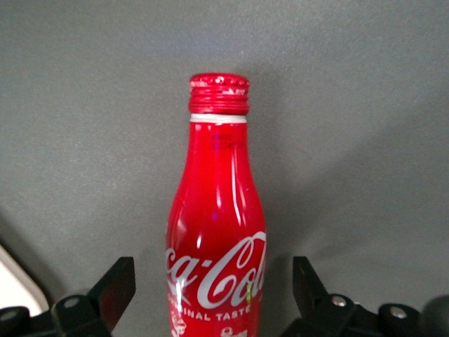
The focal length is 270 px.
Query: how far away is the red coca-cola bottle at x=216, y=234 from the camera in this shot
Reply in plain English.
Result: About 11.0 cm.
